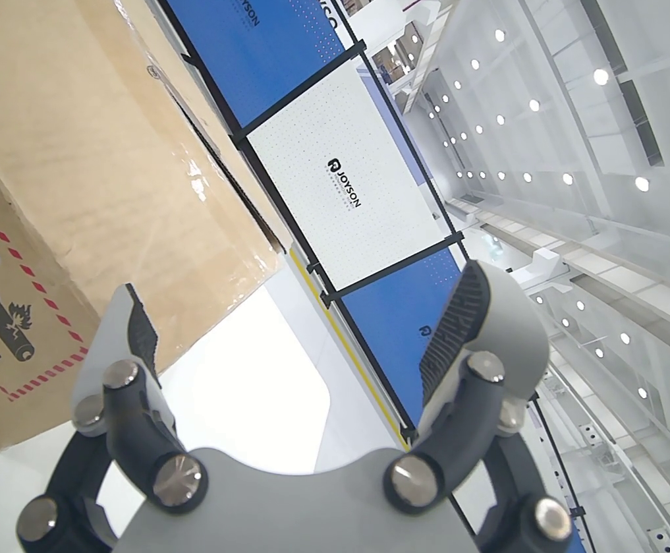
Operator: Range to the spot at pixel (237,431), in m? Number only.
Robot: 0.384
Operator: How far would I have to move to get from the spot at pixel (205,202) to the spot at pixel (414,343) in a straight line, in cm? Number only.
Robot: 268.3
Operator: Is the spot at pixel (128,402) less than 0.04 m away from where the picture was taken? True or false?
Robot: false
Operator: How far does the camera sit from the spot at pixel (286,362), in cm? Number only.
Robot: 52.7
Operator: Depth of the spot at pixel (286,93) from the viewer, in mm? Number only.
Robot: 2225
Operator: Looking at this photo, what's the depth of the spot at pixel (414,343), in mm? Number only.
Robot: 2703
